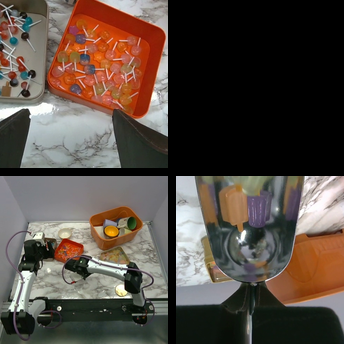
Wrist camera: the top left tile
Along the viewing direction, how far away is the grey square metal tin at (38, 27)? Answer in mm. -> Around 367 millimetres.
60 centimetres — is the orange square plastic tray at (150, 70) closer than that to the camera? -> yes
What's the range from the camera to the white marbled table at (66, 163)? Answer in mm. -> 327 millimetres or so.
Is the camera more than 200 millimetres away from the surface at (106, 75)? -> yes
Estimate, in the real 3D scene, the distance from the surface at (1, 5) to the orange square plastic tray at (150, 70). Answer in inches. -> My estimate is 12.3 inches.
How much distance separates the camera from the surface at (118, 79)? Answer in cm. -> I'd estimate 37.5 centimetres.
